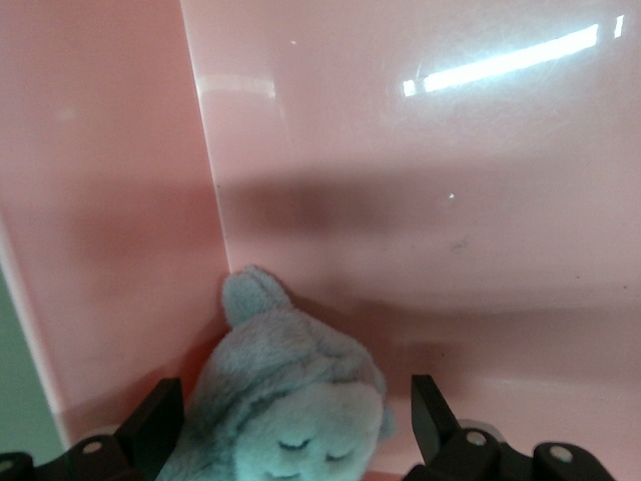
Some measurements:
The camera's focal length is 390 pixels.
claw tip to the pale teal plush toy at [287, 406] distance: 30 millimetres
